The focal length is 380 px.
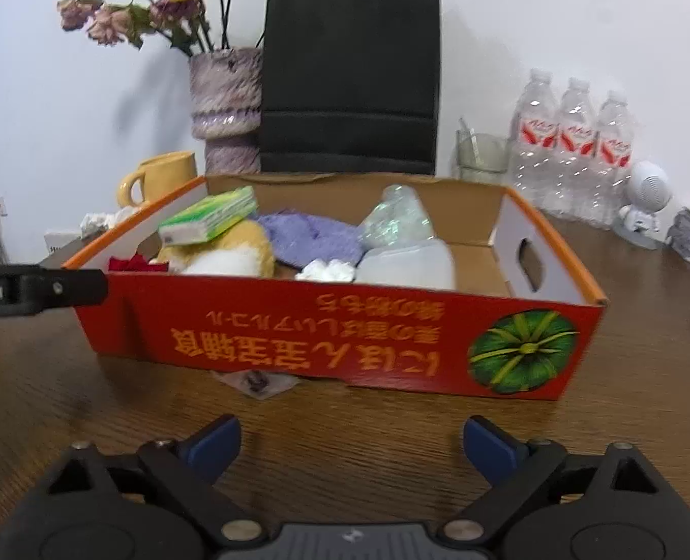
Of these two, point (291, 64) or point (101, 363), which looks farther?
point (291, 64)

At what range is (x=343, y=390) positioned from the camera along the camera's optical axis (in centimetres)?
21.1

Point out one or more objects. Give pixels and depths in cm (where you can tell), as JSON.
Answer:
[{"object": "glass", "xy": [481, 157]}, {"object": "small wrapper", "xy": [257, 383], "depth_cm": 20.6}, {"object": "white figurine", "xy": [646, 197], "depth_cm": 43.3}]

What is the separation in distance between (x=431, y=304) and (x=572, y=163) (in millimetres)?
463

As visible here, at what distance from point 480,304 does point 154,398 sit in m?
0.19

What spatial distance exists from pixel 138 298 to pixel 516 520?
213 millimetres

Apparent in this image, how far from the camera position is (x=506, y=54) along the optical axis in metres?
0.47

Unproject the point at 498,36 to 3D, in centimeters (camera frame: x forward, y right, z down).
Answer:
(46.3, 22.9, -38.8)

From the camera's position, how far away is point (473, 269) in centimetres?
34.5

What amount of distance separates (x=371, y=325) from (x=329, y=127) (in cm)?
40.3

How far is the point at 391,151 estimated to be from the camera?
0.49m

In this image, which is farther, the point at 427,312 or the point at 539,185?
the point at 539,185

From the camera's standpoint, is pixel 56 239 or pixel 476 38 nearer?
pixel 476 38

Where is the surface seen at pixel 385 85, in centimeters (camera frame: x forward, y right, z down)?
(45.8, 5.1, -26.3)

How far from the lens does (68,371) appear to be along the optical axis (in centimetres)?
22.0

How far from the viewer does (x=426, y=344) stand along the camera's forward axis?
0.19 metres

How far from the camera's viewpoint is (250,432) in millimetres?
183

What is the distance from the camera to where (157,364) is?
230mm
